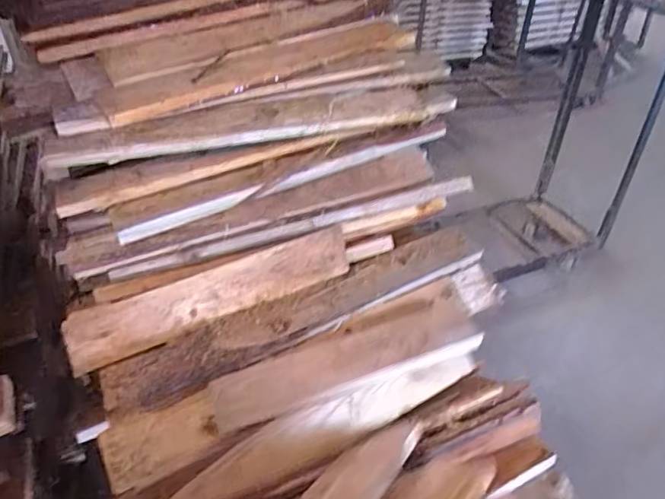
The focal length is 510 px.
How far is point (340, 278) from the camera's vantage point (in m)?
0.69

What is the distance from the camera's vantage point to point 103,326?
59.2 cm

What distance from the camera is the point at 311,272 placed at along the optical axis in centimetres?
67.5

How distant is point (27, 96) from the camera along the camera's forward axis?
2.394 feet

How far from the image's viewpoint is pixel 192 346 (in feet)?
1.96

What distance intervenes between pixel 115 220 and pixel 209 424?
0.939ft

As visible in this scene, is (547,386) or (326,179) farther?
(547,386)

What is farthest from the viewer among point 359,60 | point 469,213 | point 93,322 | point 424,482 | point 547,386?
point 469,213

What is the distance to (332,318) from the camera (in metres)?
0.66

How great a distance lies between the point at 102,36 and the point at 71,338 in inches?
15.94

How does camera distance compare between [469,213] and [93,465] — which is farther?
[469,213]

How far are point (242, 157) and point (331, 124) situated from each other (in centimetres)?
13.3

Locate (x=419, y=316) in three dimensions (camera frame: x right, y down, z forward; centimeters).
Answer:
(11.5, 8.9, 67.7)

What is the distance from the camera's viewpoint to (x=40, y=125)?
2.298ft

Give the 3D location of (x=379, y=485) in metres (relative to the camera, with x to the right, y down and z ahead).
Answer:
(0.046, 0.234, 0.508)

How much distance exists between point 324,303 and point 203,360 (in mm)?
166

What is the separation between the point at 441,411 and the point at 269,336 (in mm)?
265

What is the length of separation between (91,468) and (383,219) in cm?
62.2

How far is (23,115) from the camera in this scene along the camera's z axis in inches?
27.97

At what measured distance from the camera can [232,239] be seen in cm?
66.3

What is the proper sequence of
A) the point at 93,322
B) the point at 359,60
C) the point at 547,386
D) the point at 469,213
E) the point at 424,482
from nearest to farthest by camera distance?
the point at 424,482
the point at 93,322
the point at 359,60
the point at 547,386
the point at 469,213

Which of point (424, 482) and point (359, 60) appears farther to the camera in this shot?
point (359, 60)

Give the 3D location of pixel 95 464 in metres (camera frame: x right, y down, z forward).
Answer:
(-0.387, 0.351, 0.838)
